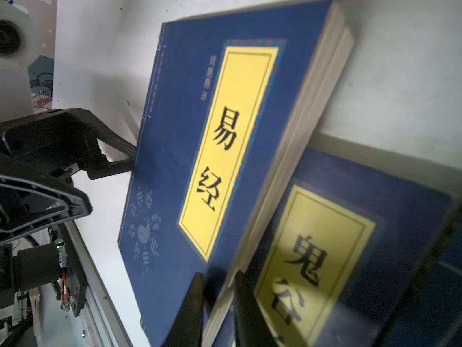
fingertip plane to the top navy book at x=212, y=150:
3.1 centimetres.
